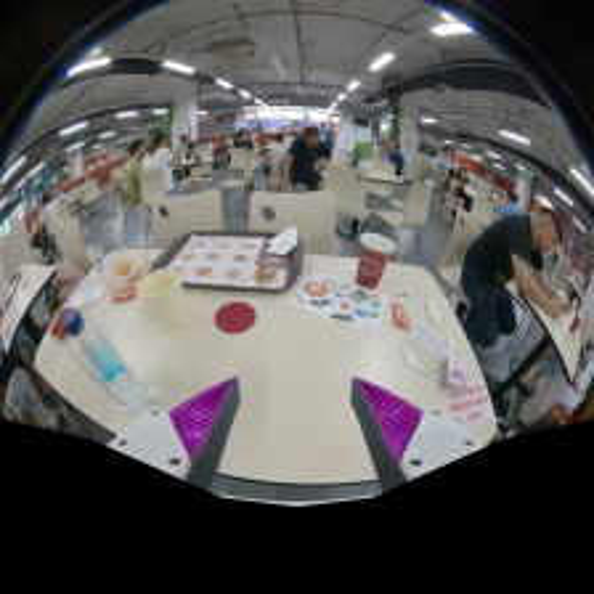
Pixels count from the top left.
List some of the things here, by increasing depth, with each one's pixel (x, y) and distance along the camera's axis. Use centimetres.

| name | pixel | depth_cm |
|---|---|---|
| pale yellow cup | [160, 290] | 43.8 |
| dark red round coaster | [237, 316] | 48.3 |
| red sauce packet | [125, 295] | 49.1 |
| red paper cup | [375, 250] | 50.6 |
| orange food wrapper | [401, 319] | 50.7 |
| crumpled white napkin | [433, 311] | 52.7 |
| brown serving tray | [290, 263] | 63.0 |
| crumpled white napkin | [285, 242] | 67.4 |
| beige chair | [173, 216] | 85.6 |
| beige chair | [311, 216] | 88.1 |
| beige chair | [465, 229] | 115.9 |
| beige chair | [351, 184] | 167.0 |
| beige chair | [415, 213] | 171.9 |
| beige chair | [152, 184] | 181.1 |
| beige chair | [245, 181] | 265.9 |

